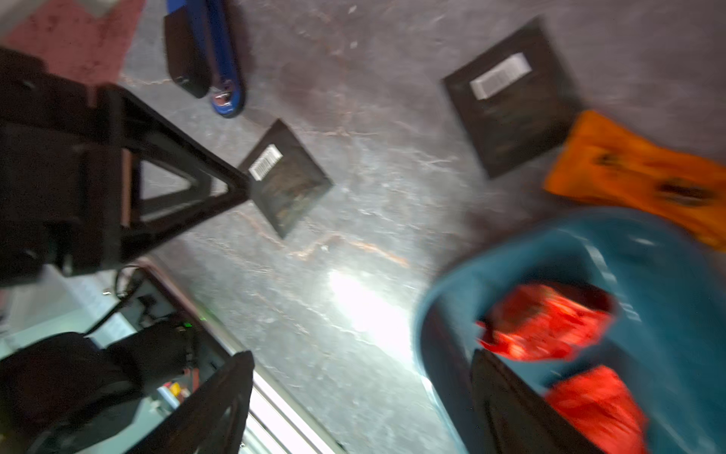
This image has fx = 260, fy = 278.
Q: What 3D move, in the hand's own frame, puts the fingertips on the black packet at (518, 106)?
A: right: 128 mm; up: 75 mm; forward: 163 mm
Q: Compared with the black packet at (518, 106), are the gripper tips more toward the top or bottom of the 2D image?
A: bottom
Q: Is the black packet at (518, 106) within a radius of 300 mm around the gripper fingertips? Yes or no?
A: yes
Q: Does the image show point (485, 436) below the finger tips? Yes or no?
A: yes
